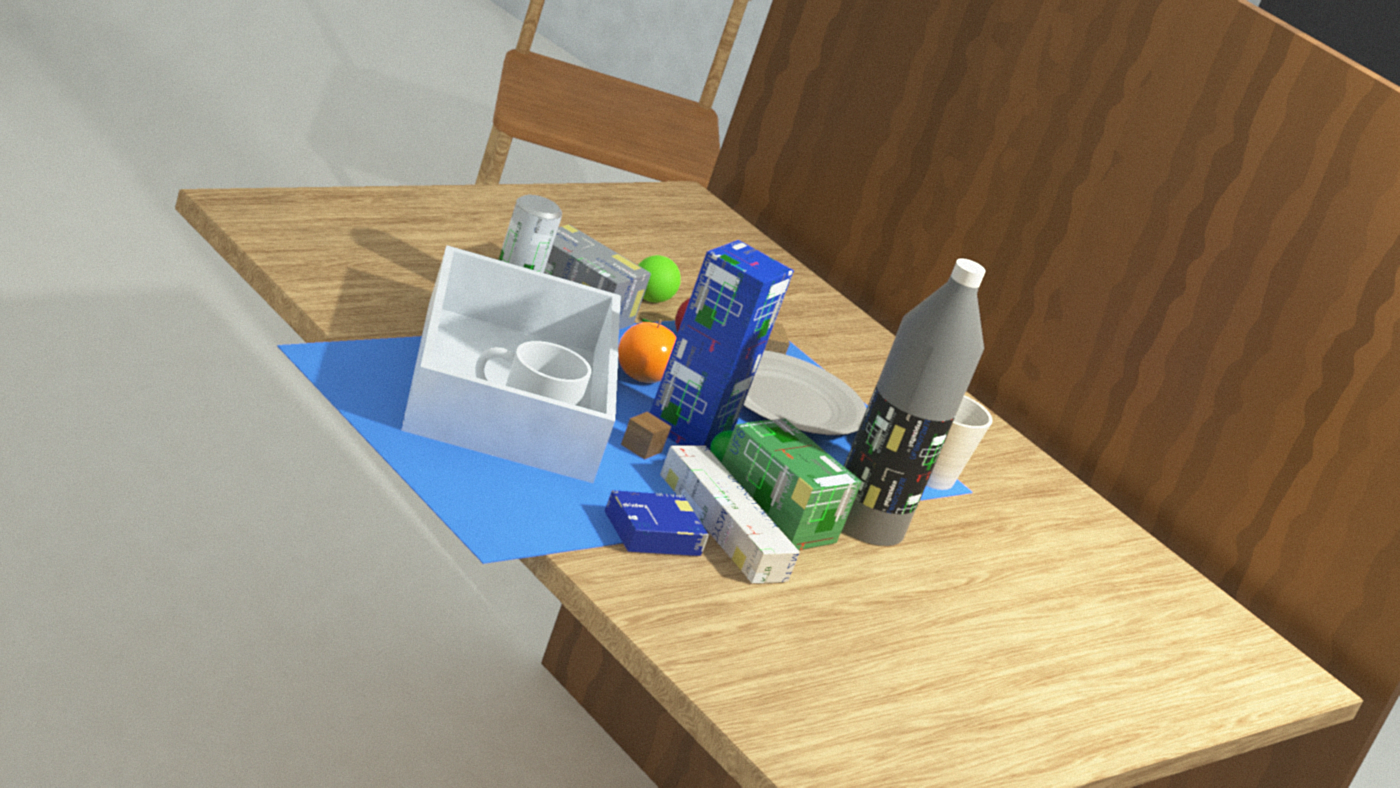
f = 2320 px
What's the depth to the plate @ column 804, row 396?
2.67 m
What's the depth to the box @ column 656, row 523?
2.26 m
What's the depth to the bottle @ column 914, row 407?
2.35 m
What's the depth to the surface at column 761, row 261?
2.43 m
What's the depth to the surface at column 290, row 392?
4.06 m
What's the depth to the surface at column 423, row 422?
2.31 m
